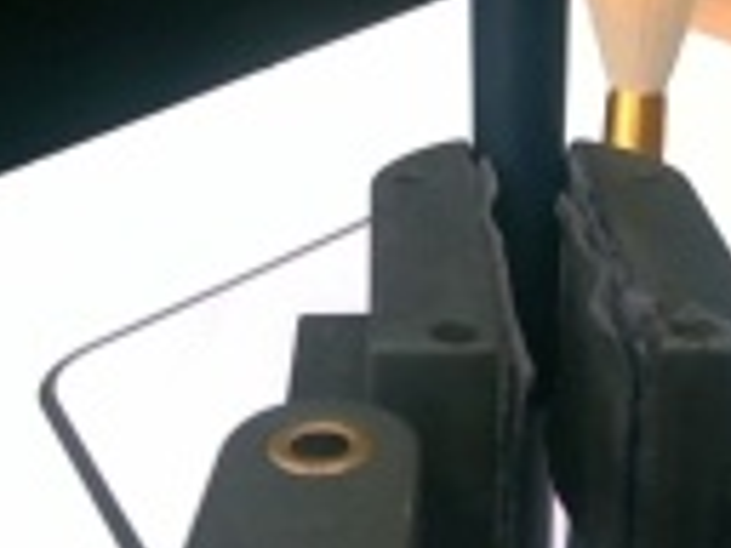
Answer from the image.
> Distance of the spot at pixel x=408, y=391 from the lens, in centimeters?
The spot at pixel x=408, y=391 sits about 7 cm away.
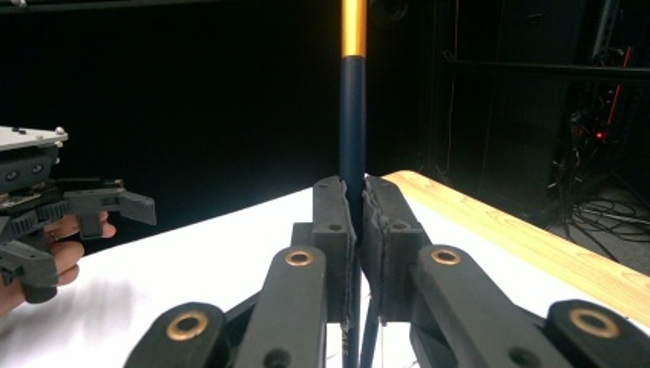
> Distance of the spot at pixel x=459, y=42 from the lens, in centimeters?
The spot at pixel x=459, y=42 sits about 131 cm away.
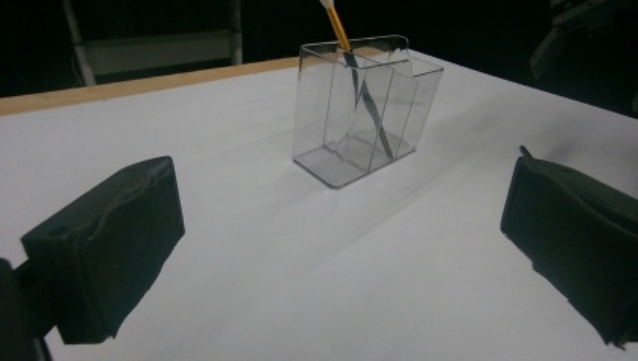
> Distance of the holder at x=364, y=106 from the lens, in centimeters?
The holder at x=364, y=106 sits about 24 cm away.
